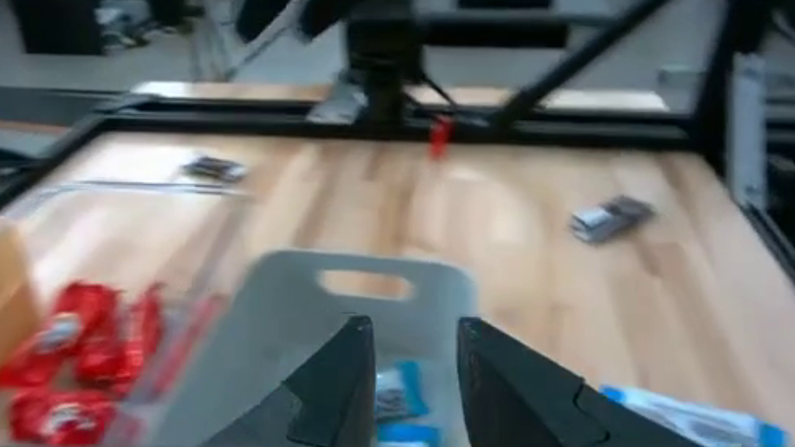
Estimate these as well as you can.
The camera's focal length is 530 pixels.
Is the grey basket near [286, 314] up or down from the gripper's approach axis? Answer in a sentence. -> Move the gripper down.
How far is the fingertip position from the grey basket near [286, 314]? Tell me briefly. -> Estimated at 25 centimeters.
